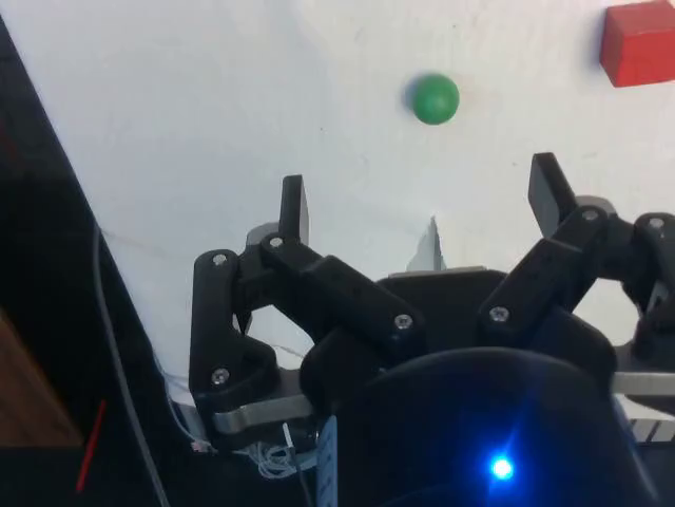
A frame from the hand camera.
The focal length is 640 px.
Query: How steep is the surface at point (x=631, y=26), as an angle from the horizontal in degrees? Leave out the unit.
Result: 85
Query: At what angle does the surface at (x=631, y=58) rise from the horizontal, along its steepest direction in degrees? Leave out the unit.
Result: 4
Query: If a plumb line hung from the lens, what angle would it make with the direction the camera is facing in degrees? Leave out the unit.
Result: 45
